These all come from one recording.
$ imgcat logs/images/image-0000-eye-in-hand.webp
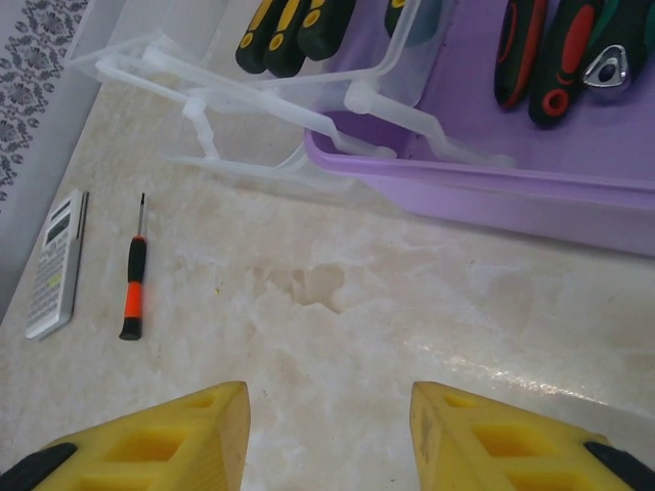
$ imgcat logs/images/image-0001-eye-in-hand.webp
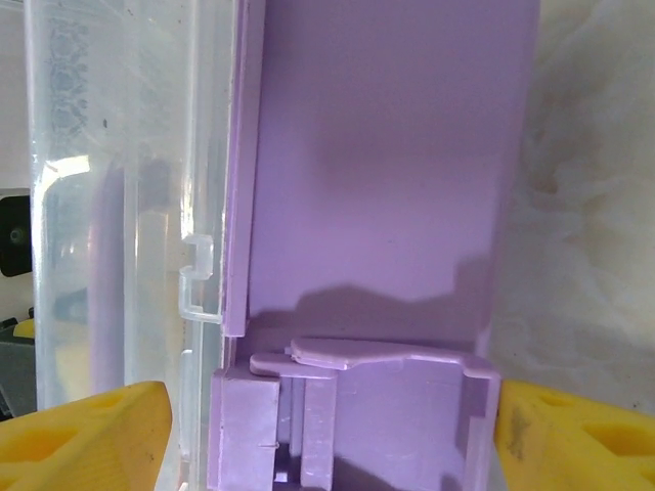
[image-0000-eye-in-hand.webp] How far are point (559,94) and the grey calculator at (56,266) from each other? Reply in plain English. The distance is about 49.3 centimetres.
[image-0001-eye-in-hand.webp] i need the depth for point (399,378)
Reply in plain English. I'd estimate 8.3 centimetres.
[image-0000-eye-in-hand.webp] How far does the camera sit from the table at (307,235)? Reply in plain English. It's 25.4 centimetres away.
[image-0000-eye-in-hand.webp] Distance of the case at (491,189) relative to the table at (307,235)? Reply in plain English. Roughly 14.8 centimetres in a straight line.
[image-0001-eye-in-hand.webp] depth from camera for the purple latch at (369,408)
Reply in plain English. The purple latch at (369,408) sits about 8.4 centimetres away.
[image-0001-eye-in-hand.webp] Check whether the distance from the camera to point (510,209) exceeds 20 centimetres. No.
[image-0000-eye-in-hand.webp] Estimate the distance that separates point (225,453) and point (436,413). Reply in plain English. Straight line: 4.0 centimetres.
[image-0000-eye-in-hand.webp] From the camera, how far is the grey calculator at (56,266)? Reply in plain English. The grey calculator at (56,266) sits about 44.4 centimetres away.
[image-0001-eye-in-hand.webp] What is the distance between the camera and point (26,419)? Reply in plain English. The depth is 7.1 centimetres.
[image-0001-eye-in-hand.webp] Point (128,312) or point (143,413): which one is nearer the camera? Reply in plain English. Looks like point (143,413).
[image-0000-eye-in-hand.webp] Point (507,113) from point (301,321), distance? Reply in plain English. Best guess: 15.6 centimetres.
